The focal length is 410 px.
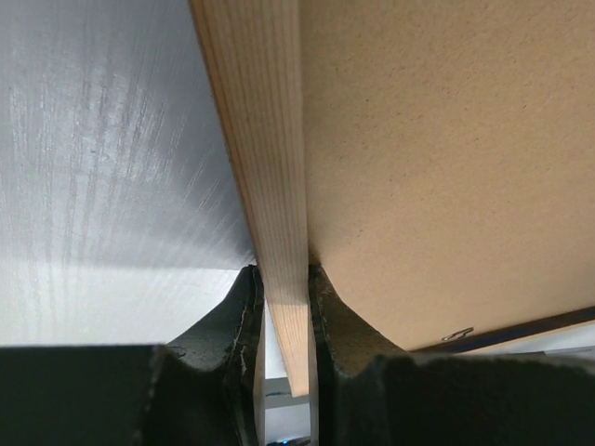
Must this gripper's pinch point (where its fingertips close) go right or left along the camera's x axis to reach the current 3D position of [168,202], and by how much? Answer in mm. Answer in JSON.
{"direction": "left", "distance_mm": 31}

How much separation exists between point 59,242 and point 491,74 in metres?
0.13

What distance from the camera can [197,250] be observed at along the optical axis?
5.18 inches

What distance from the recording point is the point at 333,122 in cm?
9.9

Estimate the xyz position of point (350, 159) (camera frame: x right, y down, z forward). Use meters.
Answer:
(0.014, -0.018, 0.111)

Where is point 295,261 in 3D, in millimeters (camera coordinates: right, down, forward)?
(-1, 13, 136)

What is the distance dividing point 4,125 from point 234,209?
59 millimetres

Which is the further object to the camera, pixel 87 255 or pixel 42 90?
pixel 87 255

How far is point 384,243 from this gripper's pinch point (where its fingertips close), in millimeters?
39

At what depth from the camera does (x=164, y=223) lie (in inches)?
4.63

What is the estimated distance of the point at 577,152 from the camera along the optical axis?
0.13 meters

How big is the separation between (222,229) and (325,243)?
37mm

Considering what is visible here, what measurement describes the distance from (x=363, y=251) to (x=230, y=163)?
7.0 cm

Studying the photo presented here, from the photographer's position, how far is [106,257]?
0.410 feet

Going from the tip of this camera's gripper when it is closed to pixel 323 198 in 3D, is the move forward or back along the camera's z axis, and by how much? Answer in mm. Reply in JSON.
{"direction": "back", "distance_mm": 28}

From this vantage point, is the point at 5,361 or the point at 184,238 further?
the point at 184,238

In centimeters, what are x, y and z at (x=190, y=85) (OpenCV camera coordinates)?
(-2.3, -2.9, 8.4)

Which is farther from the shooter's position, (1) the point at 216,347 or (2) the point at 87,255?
(2) the point at 87,255

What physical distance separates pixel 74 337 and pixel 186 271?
0.07 metres

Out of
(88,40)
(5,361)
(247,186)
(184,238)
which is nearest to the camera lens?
(5,361)

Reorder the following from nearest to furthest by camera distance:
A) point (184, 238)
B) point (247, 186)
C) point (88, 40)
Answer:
point (88, 40) < point (247, 186) < point (184, 238)

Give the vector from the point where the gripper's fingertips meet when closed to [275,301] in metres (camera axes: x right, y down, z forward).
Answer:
(-0.004, 0.009, -0.003)

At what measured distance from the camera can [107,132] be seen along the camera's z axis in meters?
0.09

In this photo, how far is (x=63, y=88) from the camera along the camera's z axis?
0.08 metres

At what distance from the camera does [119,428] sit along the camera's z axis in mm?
28

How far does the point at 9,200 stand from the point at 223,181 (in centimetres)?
5.3

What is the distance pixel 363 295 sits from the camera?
0.18 metres
